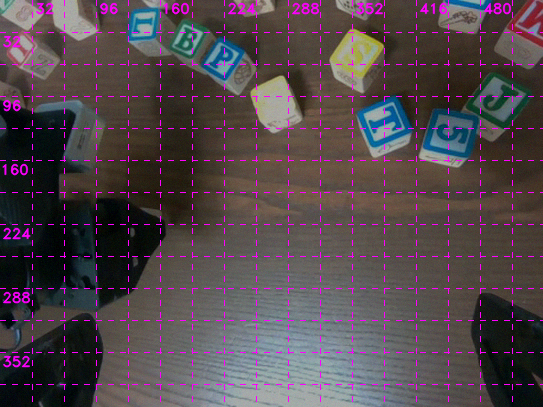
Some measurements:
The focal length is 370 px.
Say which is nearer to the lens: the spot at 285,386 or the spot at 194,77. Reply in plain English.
I'd say the spot at 285,386.
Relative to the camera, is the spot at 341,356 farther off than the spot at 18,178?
yes
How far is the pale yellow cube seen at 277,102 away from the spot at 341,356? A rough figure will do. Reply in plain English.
Around 20 cm, point to point.
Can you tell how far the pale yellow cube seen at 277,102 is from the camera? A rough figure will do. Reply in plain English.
The depth is 28 cm.
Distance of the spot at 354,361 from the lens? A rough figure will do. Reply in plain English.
That's 27 cm.
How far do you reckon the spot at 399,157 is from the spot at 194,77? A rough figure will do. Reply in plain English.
I'd say 20 cm.
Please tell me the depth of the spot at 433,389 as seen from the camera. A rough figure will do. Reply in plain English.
26 cm from the camera.
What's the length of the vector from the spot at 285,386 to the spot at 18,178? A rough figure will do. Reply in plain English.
Somewhere around 23 cm.
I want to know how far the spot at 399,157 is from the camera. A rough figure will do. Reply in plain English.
I'd estimate 28 cm.
